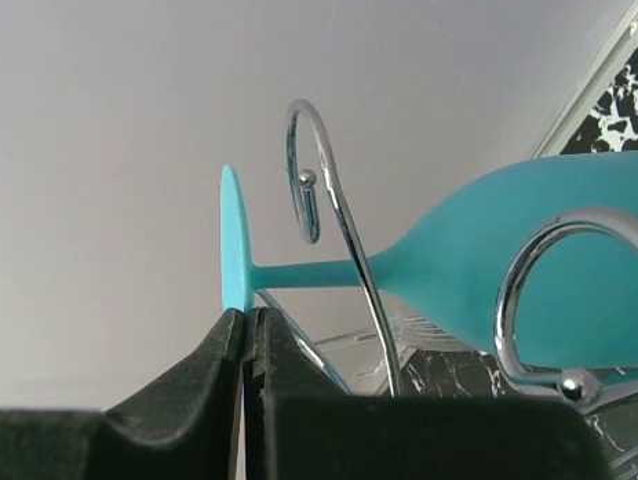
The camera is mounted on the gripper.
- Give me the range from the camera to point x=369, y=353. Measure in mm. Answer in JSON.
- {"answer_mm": 788}
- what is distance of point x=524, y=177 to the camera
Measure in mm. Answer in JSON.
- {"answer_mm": 191}
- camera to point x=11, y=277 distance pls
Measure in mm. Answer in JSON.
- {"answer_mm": 496}
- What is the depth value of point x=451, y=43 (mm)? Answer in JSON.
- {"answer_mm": 447}
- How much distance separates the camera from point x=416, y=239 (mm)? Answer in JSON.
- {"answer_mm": 192}
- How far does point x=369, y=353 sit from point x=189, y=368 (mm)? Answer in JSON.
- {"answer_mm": 715}
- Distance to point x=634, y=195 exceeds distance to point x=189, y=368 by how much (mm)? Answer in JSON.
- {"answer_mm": 86}
